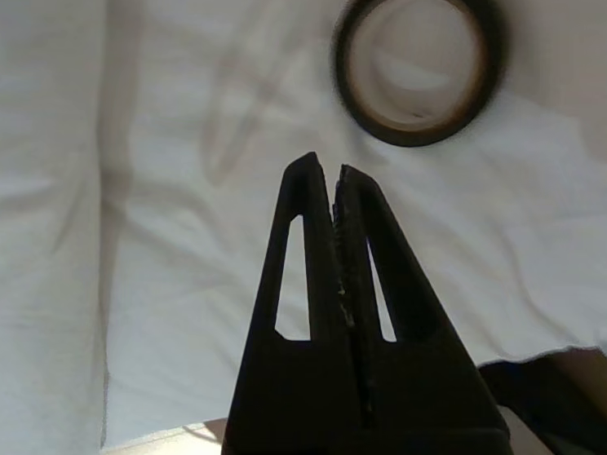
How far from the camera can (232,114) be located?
0.220m

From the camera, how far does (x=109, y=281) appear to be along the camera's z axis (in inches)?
11.18

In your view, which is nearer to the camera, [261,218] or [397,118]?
[397,118]

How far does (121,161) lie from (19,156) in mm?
66

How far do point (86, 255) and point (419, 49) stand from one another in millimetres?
179

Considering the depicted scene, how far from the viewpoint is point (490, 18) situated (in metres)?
0.162

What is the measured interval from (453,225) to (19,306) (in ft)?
0.626

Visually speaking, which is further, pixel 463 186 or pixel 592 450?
pixel 592 450

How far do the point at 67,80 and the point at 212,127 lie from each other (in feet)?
0.200

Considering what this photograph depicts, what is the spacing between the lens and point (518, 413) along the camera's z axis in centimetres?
58.3

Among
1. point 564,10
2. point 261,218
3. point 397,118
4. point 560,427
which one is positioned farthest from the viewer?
point 560,427

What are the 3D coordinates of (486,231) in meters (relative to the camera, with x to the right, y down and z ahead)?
(0.067, 0.002, 0.193)

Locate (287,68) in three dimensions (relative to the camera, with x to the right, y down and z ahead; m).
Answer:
(-0.006, -0.062, 0.203)

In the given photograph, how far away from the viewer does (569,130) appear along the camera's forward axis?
0.555ft

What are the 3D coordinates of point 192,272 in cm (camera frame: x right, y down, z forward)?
(-5.5, 2.2, 26.1)

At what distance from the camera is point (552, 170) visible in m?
0.176

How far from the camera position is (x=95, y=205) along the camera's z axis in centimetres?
25.4

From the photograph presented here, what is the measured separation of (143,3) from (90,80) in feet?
0.137

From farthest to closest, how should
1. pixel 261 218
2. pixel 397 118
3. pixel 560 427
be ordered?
pixel 560 427 > pixel 261 218 > pixel 397 118

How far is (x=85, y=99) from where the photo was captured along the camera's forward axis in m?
0.206

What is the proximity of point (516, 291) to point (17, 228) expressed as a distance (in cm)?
19.7

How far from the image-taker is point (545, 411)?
61.3 centimetres
